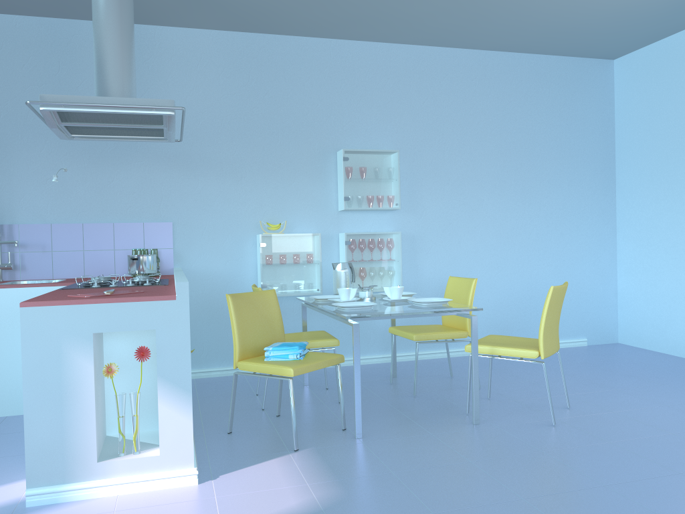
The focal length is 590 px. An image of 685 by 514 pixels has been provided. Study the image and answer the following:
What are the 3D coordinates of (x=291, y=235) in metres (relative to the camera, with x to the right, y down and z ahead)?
(-0.36, -0.15, 4.28)

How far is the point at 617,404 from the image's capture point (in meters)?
3.32

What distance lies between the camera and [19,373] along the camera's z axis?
3405 mm

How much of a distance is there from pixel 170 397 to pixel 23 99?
2.69 meters

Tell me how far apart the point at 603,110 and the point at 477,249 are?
173 cm

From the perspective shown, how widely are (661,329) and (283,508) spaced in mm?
3860

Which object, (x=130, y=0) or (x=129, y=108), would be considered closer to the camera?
(x=129, y=108)

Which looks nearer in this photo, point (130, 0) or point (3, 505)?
point (3, 505)

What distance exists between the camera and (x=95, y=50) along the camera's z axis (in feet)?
10.1

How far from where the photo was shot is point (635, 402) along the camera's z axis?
3351 mm

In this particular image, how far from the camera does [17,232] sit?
12.9 ft

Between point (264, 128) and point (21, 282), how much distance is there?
1940mm

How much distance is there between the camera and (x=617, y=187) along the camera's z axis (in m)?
5.24

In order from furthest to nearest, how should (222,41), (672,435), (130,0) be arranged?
1. (222,41)
2. (130,0)
3. (672,435)

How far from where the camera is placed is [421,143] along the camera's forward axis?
15.5 feet

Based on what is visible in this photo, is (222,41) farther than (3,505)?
Yes

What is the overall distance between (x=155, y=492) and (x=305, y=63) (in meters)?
3.24

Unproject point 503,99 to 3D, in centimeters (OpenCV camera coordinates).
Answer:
(134, -131, 493)

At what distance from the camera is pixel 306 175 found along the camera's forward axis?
447 cm

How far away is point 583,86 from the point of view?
514cm

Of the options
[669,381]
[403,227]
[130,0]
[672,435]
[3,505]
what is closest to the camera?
[3,505]

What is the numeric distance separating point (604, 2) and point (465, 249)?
201 cm

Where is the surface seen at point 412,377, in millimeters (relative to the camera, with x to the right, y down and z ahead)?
(486, 835, 4126)
